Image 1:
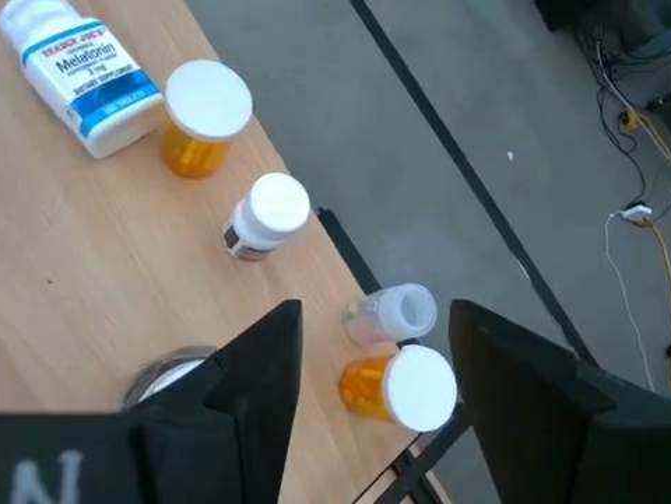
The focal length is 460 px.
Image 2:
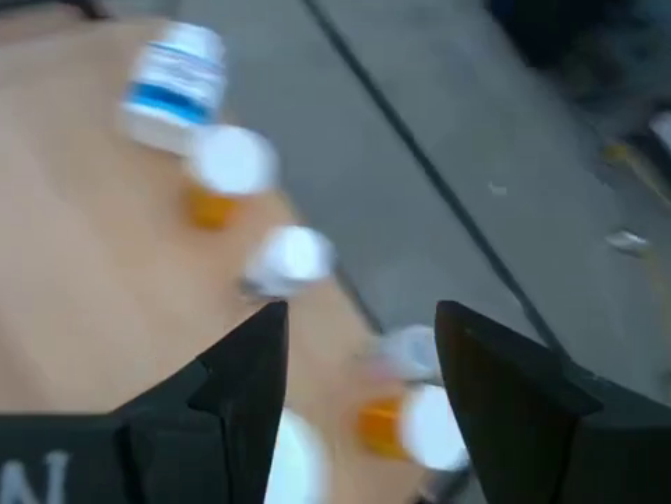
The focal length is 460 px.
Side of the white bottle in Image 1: left.
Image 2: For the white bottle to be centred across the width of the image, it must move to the right.
